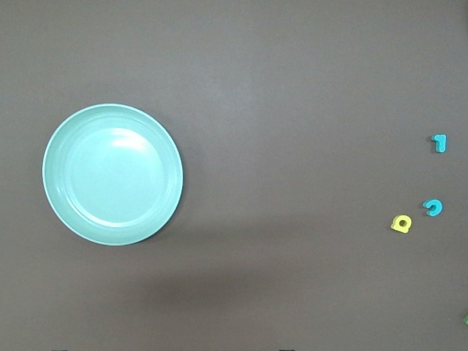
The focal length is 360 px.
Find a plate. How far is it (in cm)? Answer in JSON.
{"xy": [114, 174], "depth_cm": 51.6}
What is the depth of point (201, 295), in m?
0.555
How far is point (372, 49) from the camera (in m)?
0.489
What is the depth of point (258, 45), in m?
0.489
